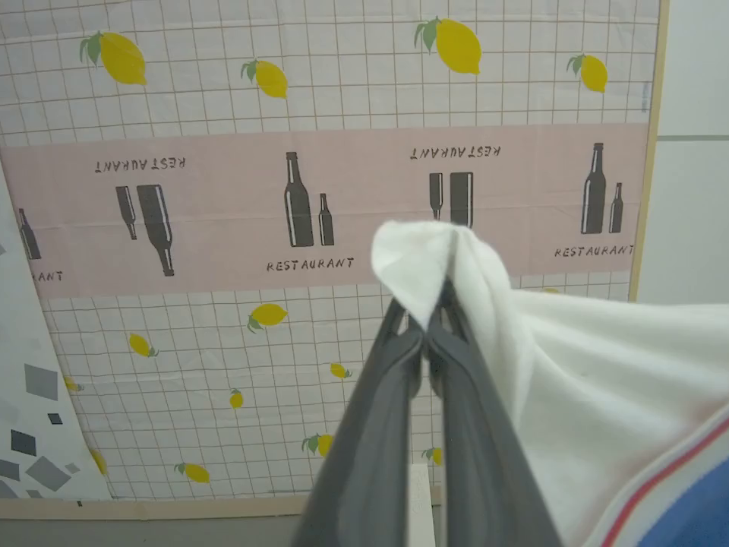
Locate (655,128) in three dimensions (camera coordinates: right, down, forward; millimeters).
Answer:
(573, -287, 647)

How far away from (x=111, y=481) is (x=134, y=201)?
70.7 cm

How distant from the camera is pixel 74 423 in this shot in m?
0.907

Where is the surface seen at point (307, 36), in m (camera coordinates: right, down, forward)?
(-0.100, -0.413, 0.639)

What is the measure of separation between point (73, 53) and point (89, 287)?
434 mm

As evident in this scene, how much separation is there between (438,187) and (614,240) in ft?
1.296

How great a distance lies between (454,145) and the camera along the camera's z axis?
0.681m

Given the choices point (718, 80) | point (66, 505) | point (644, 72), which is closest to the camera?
point (644, 72)

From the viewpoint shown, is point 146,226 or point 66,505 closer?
point 146,226

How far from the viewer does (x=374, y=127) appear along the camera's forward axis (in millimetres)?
678

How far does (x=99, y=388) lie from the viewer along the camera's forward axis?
876 millimetres

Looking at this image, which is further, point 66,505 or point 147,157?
point 66,505

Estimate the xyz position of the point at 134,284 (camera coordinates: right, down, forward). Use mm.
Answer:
(-458, 21, 792)

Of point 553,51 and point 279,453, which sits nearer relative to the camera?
point 553,51

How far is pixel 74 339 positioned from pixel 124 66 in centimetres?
56.3

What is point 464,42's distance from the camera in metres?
0.627

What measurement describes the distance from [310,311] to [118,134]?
0.478m

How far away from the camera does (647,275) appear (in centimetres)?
92.0

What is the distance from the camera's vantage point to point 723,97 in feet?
2.549

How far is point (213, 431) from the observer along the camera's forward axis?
902 millimetres

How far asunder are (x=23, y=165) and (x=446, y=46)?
811 millimetres

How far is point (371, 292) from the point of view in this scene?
777mm

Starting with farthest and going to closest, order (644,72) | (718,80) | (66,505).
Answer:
(66,505), (718,80), (644,72)
